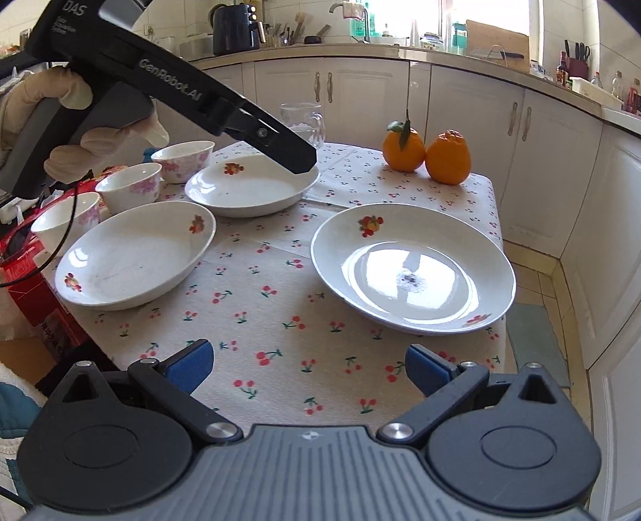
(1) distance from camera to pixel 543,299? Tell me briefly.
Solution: Maybe 0.970 meters.
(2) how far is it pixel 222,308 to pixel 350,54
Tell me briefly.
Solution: roughly 1.192 meters
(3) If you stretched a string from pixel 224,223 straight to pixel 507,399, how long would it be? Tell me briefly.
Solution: It's about 0.336 meters.
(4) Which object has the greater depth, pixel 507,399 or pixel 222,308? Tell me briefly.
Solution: The more distant is pixel 222,308.
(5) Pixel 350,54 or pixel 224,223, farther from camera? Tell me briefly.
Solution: Pixel 350,54 sits farther back.
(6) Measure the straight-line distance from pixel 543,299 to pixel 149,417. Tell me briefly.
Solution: Estimated: 1.368 meters.
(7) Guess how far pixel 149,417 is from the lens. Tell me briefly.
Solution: Pixel 149,417 sits about 0.055 meters away.
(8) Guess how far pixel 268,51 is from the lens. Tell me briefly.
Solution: Approximately 1.087 meters.
